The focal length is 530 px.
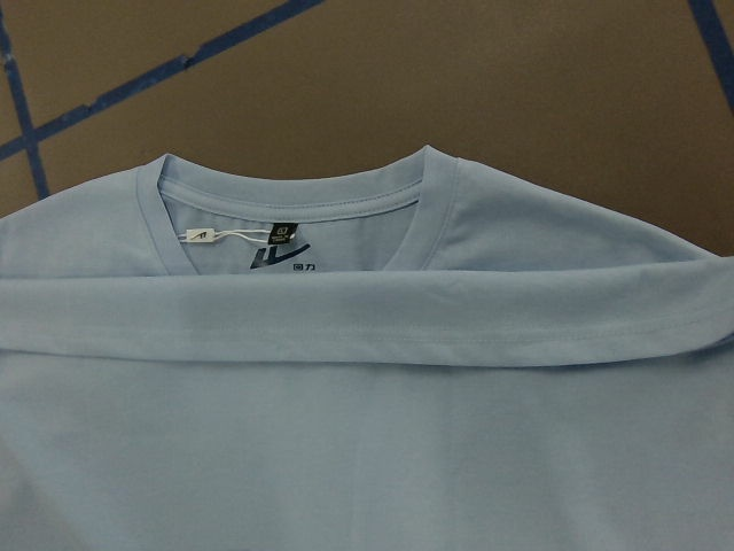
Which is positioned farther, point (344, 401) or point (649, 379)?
point (344, 401)

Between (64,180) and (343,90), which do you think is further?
(64,180)

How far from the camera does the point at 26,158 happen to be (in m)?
0.349

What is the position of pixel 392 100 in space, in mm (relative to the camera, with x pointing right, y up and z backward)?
(13, 95, -289)

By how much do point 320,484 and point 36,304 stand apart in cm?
21.6

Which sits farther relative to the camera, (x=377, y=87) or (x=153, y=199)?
(x=153, y=199)

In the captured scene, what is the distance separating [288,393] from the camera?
0.298 meters

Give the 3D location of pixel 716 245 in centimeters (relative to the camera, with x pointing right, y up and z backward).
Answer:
(16.3, 1.3, -24.8)

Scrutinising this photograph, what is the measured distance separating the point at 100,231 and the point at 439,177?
211mm

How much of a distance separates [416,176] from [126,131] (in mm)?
186

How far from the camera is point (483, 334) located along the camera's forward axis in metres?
0.269

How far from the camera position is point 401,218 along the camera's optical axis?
0.936 ft

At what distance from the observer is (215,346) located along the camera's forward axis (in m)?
0.306

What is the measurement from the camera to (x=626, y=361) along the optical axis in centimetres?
25.7

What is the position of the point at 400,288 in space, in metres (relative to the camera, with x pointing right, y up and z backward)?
(0.017, -0.008, -0.277)

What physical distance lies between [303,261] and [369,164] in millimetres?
65

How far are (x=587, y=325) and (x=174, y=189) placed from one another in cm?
24.1

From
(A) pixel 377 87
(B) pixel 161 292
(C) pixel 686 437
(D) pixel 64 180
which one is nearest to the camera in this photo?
(C) pixel 686 437

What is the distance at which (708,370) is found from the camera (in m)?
0.247

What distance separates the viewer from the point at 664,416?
0.823ft

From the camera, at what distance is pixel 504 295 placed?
0.264m

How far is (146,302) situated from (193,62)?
0.147 metres

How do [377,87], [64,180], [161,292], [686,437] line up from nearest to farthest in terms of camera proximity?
[686,437] → [377,87] → [161,292] → [64,180]
